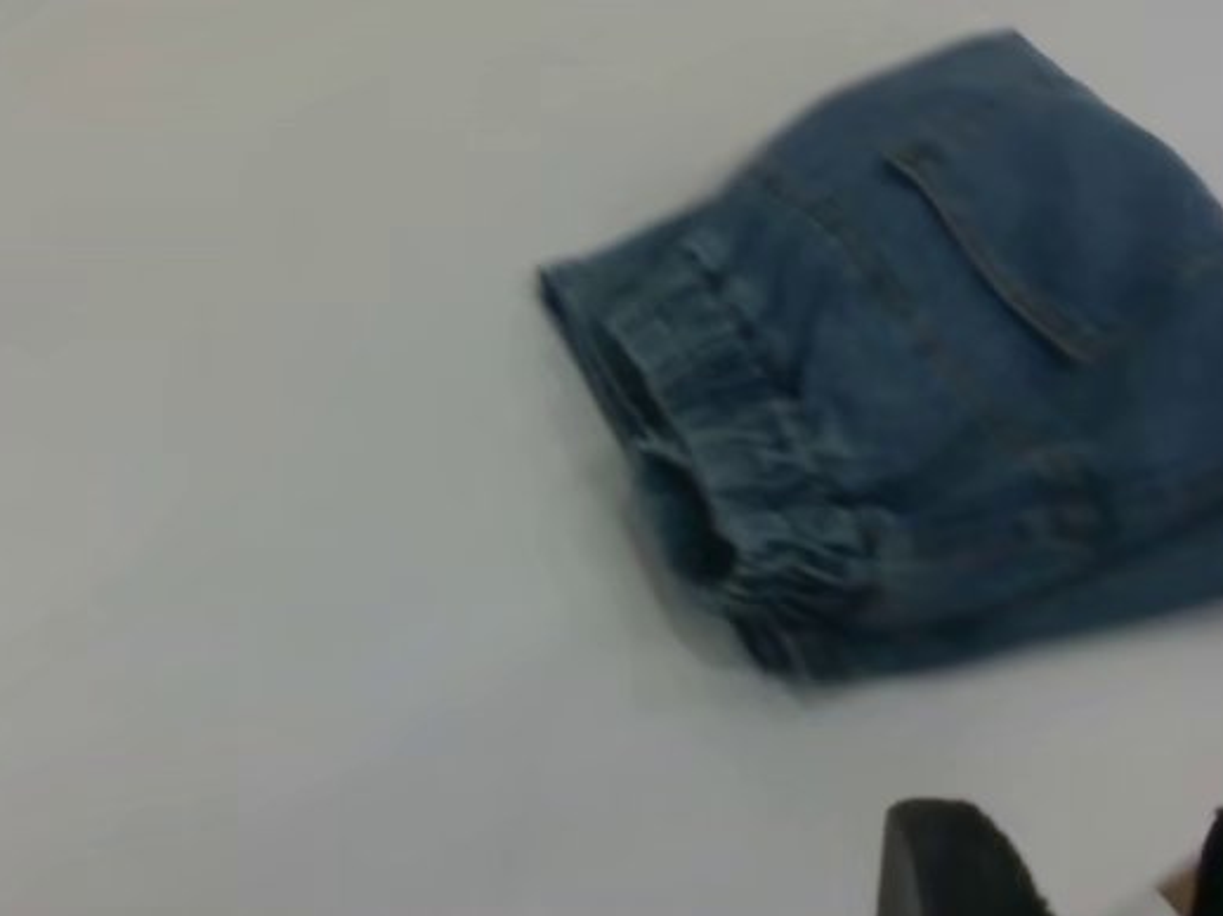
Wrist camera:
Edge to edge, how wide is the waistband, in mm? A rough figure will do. 58
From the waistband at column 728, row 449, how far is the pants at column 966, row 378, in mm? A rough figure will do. 93
